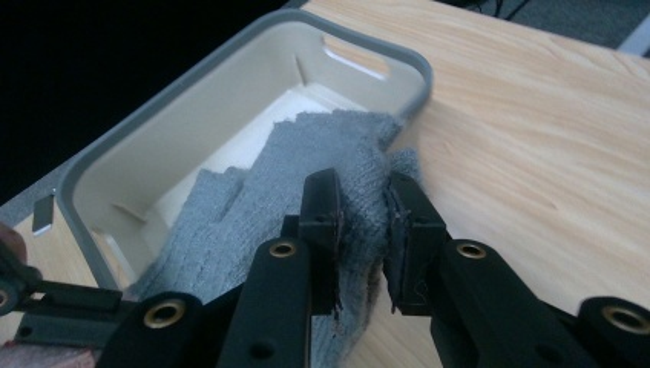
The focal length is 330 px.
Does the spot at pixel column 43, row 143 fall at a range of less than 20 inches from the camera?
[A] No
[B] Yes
[A]
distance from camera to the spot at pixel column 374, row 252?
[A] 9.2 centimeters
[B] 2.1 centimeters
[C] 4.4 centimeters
[A]
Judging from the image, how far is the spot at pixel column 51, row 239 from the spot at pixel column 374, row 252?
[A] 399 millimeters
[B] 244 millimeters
[A]
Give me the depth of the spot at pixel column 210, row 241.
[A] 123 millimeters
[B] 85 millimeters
[A]
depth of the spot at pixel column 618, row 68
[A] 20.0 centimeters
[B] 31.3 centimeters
[B]
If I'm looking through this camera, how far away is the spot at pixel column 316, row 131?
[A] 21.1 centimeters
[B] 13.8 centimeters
[B]
